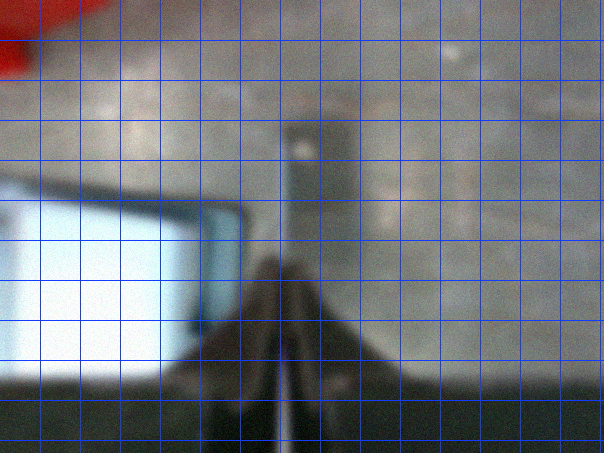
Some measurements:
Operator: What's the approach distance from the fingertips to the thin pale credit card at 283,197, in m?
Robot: about 0.043 meters
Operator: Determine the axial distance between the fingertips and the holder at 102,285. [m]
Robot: about 0.017 meters
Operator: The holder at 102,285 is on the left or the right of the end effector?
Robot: left
